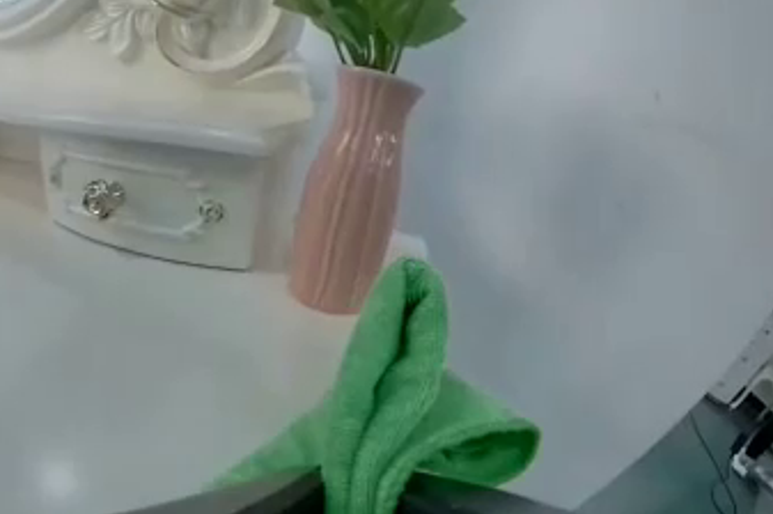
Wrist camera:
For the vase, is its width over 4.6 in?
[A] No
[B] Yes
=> A
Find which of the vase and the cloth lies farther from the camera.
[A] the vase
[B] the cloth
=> A
